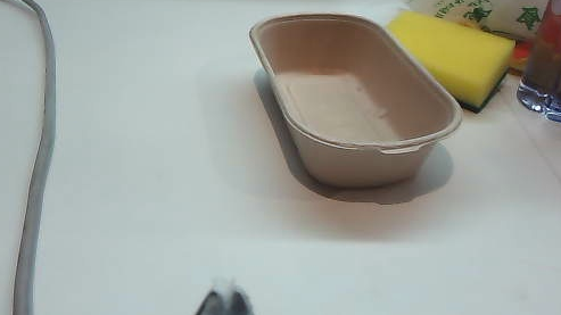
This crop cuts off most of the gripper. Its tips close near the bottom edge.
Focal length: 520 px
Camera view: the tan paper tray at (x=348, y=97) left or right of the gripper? right
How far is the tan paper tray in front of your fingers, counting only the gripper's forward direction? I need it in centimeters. about 30.2cm
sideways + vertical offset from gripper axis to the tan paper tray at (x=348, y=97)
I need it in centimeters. right: 6.7cm and down: 13.7cm
